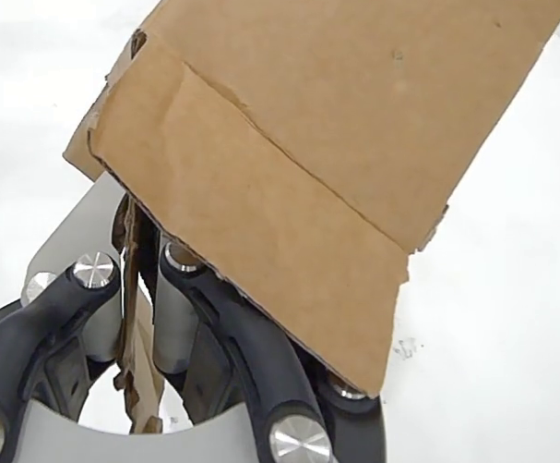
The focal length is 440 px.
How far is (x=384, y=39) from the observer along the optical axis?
0.285ft

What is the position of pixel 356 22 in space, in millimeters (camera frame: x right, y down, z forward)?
(14, -39, 85)

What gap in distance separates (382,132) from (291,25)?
0.087 feet

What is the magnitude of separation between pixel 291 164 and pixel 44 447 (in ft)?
0.19

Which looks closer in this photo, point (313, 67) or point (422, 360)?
point (313, 67)

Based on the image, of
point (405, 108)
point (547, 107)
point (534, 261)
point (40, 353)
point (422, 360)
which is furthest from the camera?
point (547, 107)

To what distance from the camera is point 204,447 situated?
0.07 m

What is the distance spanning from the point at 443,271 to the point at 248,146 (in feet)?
0.92

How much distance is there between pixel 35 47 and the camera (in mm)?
381

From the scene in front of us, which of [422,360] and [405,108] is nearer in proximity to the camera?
[405,108]

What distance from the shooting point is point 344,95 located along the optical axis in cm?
8.6

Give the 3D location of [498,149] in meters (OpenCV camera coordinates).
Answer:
(0.171, -0.065, 0.401)

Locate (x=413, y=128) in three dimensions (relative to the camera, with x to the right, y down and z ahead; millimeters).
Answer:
(25, -19, 92)

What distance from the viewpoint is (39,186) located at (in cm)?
31.0

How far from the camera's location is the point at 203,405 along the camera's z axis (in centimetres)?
9.2

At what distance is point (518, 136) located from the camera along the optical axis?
41.2 cm

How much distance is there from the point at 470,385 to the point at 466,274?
0.229 ft

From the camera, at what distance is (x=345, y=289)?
86mm

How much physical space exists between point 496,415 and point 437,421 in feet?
0.11

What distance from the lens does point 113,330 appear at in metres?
0.09

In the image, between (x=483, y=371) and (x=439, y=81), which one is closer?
(x=439, y=81)

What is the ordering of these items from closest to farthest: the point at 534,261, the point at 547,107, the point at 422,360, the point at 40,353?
the point at 40,353 → the point at 422,360 → the point at 534,261 → the point at 547,107

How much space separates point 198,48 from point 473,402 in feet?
0.91
